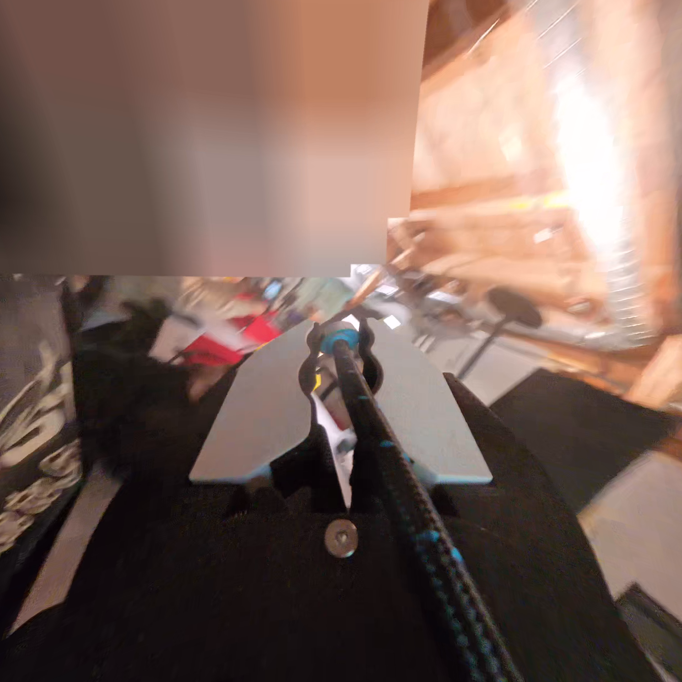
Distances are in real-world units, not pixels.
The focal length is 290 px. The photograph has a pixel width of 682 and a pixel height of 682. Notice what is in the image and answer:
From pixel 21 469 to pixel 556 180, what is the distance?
3401 mm

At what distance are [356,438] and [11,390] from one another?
31.9 cm

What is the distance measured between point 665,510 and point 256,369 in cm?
762.8

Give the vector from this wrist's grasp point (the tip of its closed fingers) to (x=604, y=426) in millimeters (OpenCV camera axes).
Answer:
(550, 187, 453)

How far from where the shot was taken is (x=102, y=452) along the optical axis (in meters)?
0.347

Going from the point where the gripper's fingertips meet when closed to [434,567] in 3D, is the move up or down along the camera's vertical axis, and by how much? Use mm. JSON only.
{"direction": "down", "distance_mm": 45}

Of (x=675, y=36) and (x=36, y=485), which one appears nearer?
(x=36, y=485)

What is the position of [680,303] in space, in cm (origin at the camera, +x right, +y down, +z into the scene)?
(199.8, -22.3, 168.4)

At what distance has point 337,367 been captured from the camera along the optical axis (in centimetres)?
10.6

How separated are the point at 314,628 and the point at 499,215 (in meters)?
4.316

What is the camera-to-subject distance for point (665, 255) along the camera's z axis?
2.558 m

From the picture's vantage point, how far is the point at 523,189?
8.876 ft

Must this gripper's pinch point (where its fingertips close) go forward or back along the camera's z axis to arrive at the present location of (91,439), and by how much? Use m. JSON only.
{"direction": "forward", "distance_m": 0.213}

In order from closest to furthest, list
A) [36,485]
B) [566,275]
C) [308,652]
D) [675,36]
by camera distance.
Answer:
[308,652]
[36,485]
[675,36]
[566,275]

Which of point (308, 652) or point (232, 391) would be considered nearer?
point (308, 652)

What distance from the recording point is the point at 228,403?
8.2 cm

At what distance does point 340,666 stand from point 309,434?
1.60 inches

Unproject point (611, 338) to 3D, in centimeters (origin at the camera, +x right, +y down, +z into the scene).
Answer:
(260.8, -2.6, 275.9)

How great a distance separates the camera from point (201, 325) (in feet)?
3.751

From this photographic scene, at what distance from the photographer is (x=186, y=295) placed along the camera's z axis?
40.17 inches

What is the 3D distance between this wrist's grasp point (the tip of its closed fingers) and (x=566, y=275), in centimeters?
378.5

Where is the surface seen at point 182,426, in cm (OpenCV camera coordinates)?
(-4.2, 2.2, 7.5)

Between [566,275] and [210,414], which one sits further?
[566,275]

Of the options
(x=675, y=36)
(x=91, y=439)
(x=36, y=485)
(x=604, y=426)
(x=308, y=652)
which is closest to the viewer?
(x=308, y=652)

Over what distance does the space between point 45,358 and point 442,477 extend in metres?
0.382

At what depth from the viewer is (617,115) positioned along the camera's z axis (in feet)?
4.795

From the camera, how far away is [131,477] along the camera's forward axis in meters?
0.063
